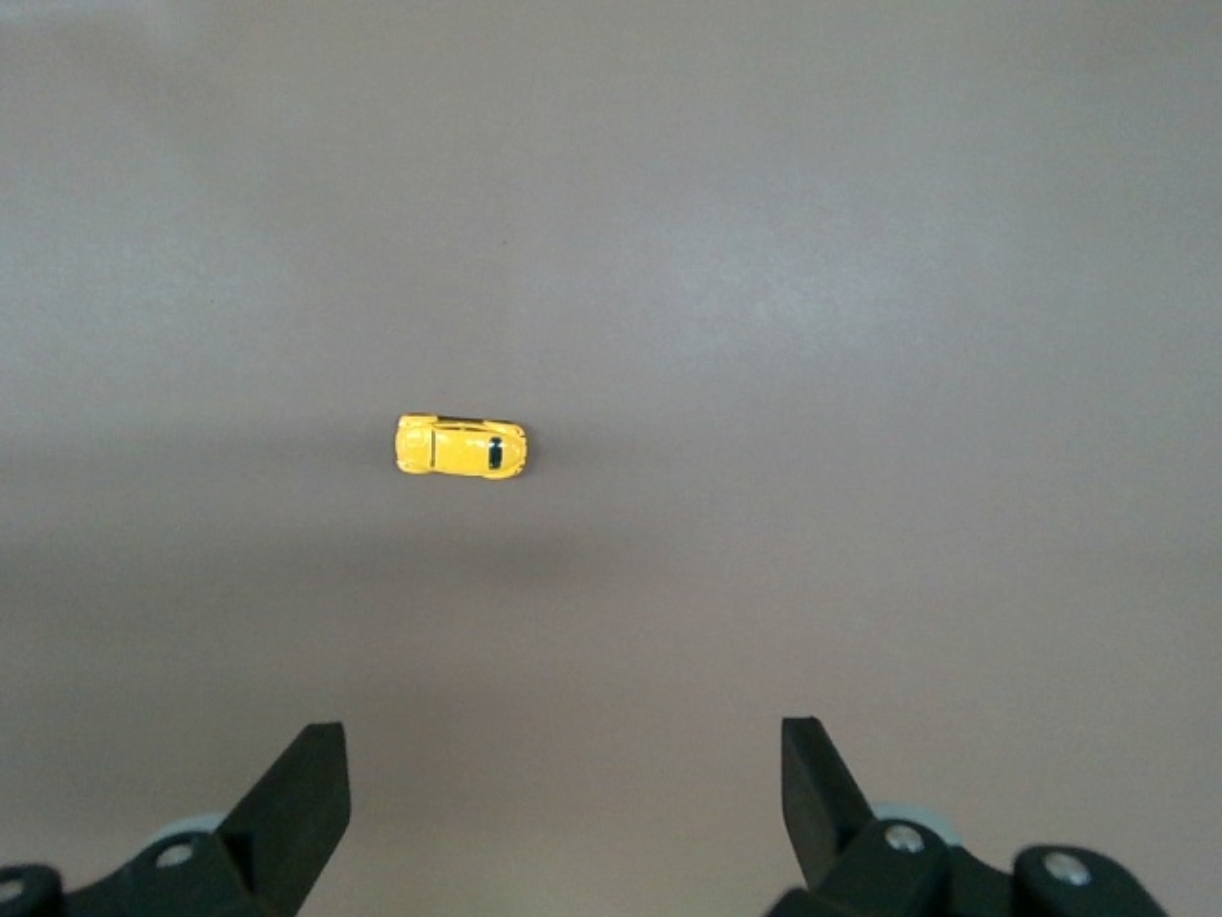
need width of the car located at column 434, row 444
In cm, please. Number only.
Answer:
4.4
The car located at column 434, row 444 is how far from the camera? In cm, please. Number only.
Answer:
57.9
